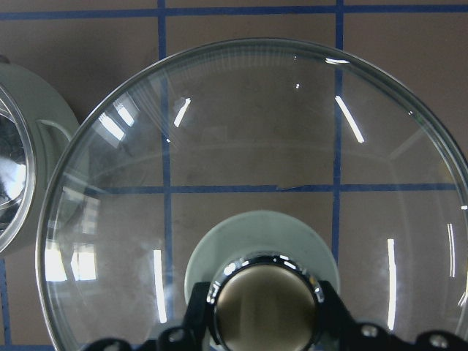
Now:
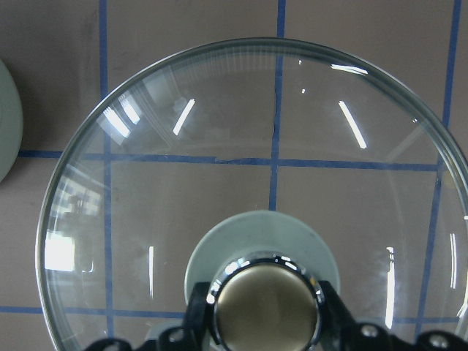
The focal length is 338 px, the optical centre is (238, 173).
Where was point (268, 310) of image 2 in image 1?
moved
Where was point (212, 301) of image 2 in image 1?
moved
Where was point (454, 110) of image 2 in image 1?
out of view
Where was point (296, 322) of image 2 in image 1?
moved
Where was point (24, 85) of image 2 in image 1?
hidden
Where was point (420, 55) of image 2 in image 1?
out of view
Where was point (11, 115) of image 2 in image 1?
hidden
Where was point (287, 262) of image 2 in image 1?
moved
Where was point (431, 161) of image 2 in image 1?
out of view
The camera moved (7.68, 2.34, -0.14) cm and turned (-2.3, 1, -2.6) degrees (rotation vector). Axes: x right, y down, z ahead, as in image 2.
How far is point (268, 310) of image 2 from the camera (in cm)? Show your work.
In image 1: it moved, so can't triangulate
Depth ~ 12.5 cm
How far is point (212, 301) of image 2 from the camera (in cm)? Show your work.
In image 1: it moved, so can't triangulate
Depth ~ 13.2 cm
